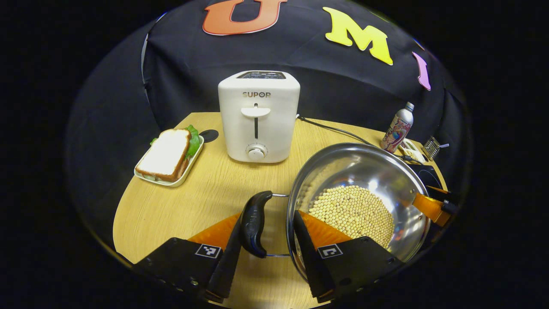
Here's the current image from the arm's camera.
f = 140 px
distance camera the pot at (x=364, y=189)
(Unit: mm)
211
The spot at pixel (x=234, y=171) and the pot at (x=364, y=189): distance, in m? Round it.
0.24
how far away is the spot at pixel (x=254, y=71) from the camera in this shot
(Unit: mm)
264
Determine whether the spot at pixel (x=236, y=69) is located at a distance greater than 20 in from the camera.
Nope
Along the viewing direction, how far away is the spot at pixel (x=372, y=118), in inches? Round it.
19
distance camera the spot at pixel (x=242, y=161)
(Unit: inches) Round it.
9
